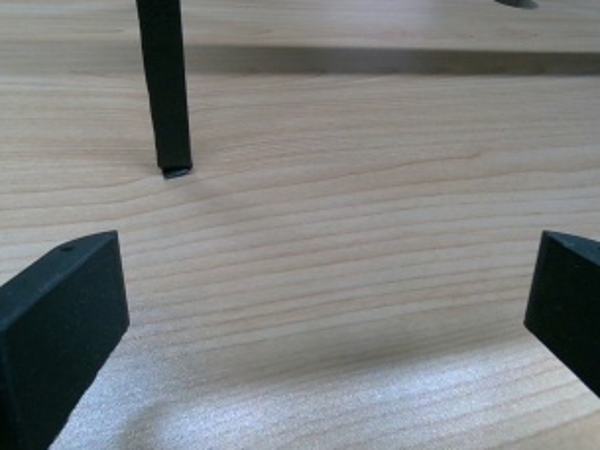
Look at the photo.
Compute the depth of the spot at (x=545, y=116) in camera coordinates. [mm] about 308 millimetres
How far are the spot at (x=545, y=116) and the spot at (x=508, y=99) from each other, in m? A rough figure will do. about 0.03 metres
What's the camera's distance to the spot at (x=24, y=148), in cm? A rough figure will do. about 19 centimetres
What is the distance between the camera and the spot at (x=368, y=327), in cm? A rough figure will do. about 15 centimetres
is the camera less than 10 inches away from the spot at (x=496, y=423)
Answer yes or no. yes
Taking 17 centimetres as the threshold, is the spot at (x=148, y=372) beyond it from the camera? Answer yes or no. no
